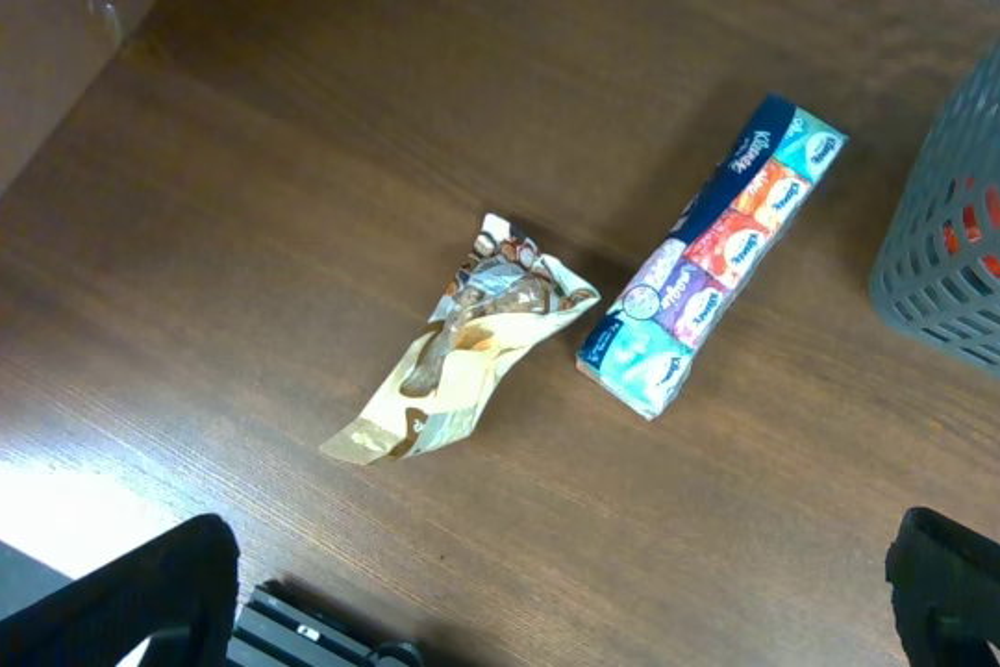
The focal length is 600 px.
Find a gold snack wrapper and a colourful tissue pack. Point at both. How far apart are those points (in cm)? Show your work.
Gold snack wrapper: pixel (517, 297), depth ≈ 43.2 cm
Colourful tissue pack: pixel (636, 354), depth ≈ 41.9 cm
Difference across the image ≈ 9.3 cm
Depth difference = 43.2 - 41.9 = 1.3 cm
Straight-line distance = sqrt(difference across the image^2 + depth difference^2) = sqrt(9.3^2 + 1.3^2) = 9.4 cm
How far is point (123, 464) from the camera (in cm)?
44.7
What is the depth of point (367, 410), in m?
0.44
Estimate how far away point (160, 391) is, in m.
0.46
